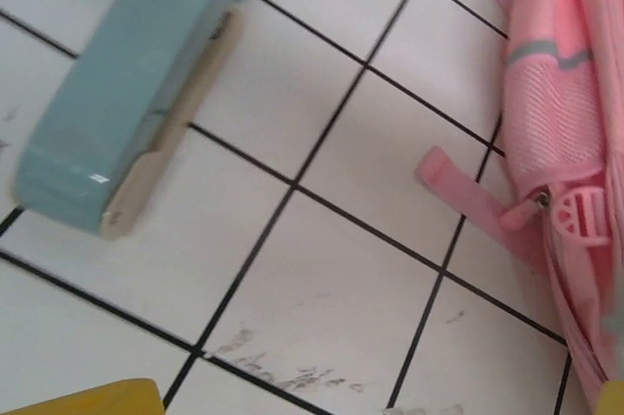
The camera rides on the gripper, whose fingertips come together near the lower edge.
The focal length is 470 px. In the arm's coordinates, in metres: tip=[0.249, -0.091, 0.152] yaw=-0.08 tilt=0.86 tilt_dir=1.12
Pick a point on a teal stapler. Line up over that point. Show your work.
Teal stapler: pixel (130, 103)
Going straight down, the gripper lands at: (260, 395)
Offset right in the image ≈ -0.070 m
Offset up in the image ≈ 0.111 m
Image right, in the arm's axes = (cos(yaw), sin(yaw)) = (cos(-0.08), sin(-0.08)) = (0.997, -0.080)
Image up, in the arm's axes = (-sin(yaw), cos(yaw)) = (0.080, 0.997)
Move = offset right × image right + offset up × image up = -0.070 × (0.997, -0.080) + 0.111 × (0.080, 0.997) = (-0.061, 0.116) m
Target = tip + move = (0.249, -0.091) + (-0.061, 0.116) = (0.188, 0.025) m
Length of the move = √((-0.061)² + 0.116²) = 0.131 m
Lined up before the move (within 0.02 m)? 0.131 ≥ 0.02, so no
